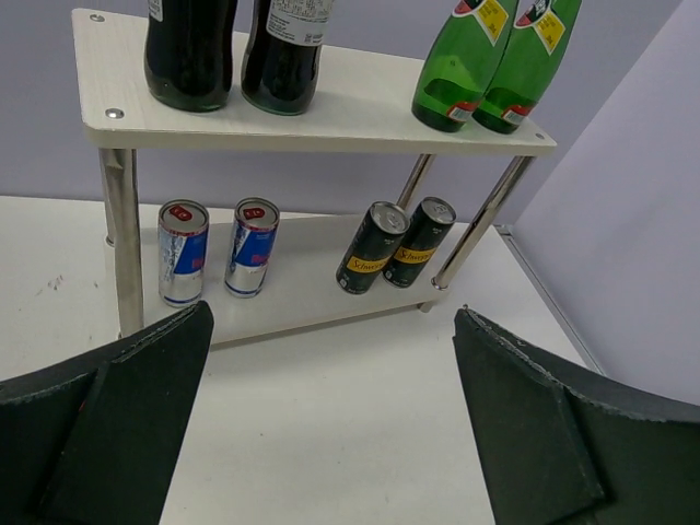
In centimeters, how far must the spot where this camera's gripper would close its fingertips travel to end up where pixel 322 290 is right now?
47.8

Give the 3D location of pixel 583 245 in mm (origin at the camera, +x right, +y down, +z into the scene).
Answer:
(488, -41, 882)

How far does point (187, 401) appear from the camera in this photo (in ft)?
0.423

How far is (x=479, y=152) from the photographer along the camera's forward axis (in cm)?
46.9

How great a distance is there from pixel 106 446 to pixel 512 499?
0.089 metres

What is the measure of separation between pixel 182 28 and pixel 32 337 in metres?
0.437

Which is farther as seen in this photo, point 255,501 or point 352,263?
point 352,263

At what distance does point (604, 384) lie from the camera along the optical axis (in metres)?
0.084

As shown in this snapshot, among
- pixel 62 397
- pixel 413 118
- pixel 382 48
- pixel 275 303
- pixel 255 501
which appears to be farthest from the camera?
pixel 382 48

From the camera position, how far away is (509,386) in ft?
0.327

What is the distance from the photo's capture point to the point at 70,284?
580 mm

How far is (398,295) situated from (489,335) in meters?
0.553

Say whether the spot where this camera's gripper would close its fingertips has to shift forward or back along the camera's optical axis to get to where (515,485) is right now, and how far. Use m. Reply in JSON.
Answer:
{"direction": "back", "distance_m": 0.054}

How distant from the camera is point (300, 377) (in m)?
0.592

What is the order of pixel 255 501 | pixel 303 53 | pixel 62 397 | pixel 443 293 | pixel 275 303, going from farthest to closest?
pixel 443 293 → pixel 275 303 → pixel 255 501 → pixel 303 53 → pixel 62 397

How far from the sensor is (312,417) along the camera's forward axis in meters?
0.559

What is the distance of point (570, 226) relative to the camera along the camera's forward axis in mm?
909

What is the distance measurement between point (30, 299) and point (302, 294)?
354 millimetres

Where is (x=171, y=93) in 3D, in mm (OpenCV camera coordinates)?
(-131, -127, 313)

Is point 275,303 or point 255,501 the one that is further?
point 275,303

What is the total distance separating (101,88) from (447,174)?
2.209 ft

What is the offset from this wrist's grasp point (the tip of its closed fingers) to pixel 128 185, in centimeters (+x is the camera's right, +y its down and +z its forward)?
(-16.9, -8.1, 18.9)

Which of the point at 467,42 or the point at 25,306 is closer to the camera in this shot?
the point at 467,42

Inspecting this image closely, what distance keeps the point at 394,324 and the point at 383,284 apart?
0.263ft

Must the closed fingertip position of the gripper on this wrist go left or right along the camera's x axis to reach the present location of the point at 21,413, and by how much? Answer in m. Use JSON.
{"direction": "left", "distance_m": 0.043}

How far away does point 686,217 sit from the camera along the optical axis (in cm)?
70.8

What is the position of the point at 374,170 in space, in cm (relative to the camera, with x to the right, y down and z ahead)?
(4.9, -17.9, 80.4)
